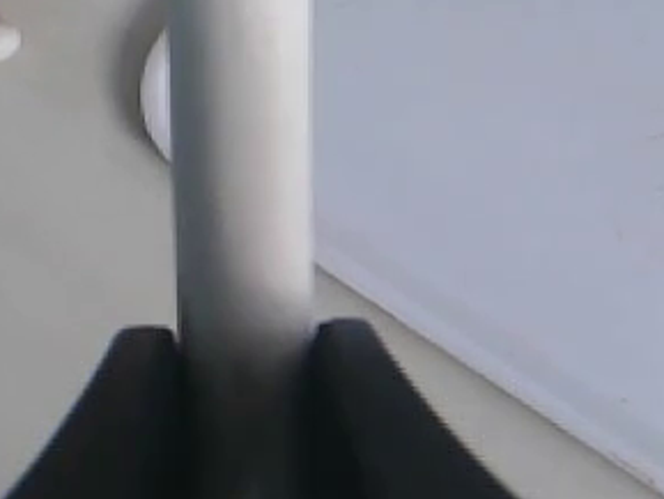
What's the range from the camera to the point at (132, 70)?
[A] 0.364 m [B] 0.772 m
[A] 0.364 m
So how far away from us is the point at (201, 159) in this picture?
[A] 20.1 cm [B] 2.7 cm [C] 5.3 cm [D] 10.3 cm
[D] 10.3 cm
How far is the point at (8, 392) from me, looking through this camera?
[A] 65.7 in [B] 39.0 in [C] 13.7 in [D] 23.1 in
[C] 13.7 in
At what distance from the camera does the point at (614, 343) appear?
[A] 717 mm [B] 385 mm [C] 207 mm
[B] 385 mm
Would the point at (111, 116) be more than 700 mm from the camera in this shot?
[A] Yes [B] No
[B] No
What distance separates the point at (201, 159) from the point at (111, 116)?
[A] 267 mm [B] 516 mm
[A] 267 mm
